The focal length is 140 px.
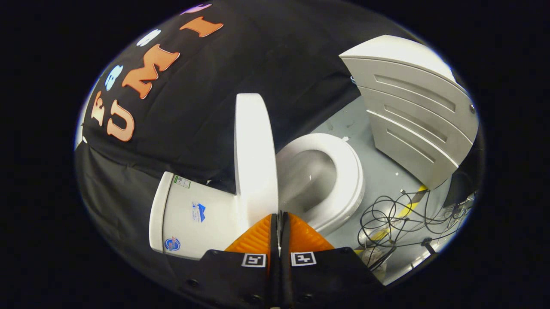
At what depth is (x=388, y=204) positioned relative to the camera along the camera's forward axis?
0.499 metres

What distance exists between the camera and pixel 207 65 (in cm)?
56.3

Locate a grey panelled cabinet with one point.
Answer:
[412, 116]

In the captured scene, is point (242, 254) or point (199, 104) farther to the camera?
point (199, 104)

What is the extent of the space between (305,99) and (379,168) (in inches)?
32.39

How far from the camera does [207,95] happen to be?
2.357 feet

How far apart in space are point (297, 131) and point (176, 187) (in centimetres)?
112.4

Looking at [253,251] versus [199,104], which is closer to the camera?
[253,251]

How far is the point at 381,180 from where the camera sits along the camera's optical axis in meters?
0.608

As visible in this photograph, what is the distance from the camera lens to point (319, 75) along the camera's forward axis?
0.886 m

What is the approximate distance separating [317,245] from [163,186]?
560mm

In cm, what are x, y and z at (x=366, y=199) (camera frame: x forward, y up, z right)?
(61.1, -26.8, 48.1)

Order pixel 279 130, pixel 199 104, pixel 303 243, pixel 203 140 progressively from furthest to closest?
1. pixel 279 130
2. pixel 203 140
3. pixel 199 104
4. pixel 303 243

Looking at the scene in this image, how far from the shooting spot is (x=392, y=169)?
1.933ft

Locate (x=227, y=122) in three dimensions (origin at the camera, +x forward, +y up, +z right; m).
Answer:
(0.941, 0.289, -0.378)

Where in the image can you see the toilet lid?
(254, 158)

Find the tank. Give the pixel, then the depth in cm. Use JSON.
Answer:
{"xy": [193, 214], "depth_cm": 38.3}

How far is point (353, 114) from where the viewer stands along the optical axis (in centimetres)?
99.5

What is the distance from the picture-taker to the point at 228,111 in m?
0.878

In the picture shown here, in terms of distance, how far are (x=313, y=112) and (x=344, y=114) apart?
28.9 cm
